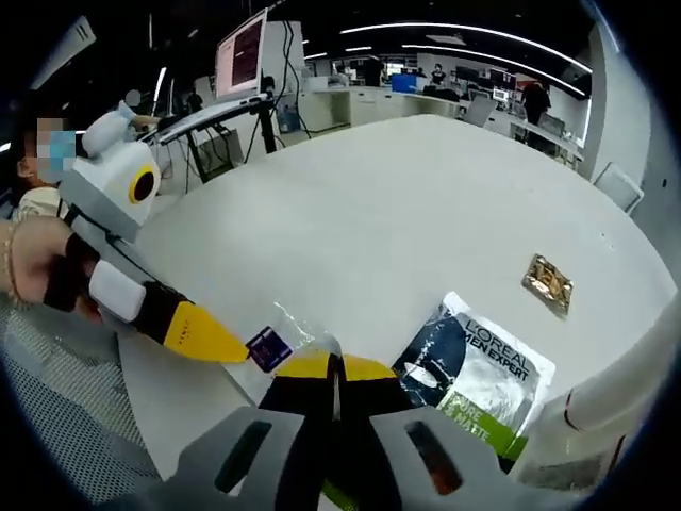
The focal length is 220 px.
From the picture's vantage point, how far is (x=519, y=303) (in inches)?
5.70

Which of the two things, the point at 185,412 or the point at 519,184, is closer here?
the point at 185,412

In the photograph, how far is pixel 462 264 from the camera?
18.4 centimetres

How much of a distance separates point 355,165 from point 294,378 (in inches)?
13.49

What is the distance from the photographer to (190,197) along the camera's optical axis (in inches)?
13.29

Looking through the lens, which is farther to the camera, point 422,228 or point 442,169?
point 442,169

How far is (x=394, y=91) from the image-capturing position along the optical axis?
202.7cm

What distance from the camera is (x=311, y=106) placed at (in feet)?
9.527

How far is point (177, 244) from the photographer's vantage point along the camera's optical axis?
0.787 ft

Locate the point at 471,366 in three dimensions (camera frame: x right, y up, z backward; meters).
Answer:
(0.087, -0.071, -0.114)

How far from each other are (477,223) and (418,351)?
0.587ft

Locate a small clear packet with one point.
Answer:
[301, 328]

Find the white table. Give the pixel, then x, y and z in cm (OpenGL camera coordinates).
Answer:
[404,202], at (8.2, 6.6, -26.1)

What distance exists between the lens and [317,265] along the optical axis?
0.196m

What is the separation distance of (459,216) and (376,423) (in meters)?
0.246

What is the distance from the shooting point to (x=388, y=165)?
1.136ft

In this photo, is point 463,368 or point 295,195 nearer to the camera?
point 463,368

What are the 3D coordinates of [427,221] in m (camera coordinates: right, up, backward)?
(0.098, 0.038, -0.231)

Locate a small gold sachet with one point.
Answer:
[548,284]

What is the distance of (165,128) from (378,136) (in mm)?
618
